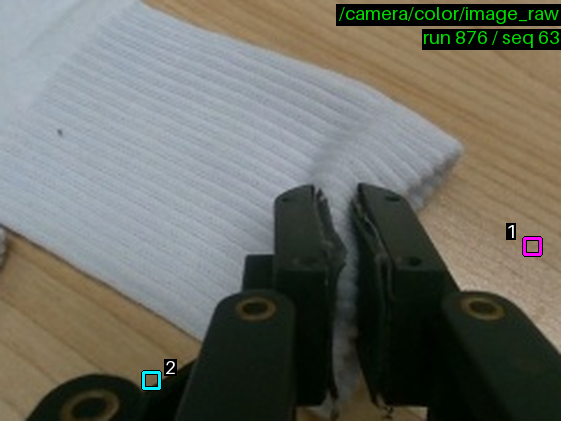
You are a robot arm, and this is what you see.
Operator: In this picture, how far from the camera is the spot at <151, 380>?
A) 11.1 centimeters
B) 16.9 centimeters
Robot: A
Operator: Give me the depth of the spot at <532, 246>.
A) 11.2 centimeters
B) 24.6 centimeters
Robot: A
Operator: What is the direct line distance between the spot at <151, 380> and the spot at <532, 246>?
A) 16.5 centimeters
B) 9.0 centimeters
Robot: B
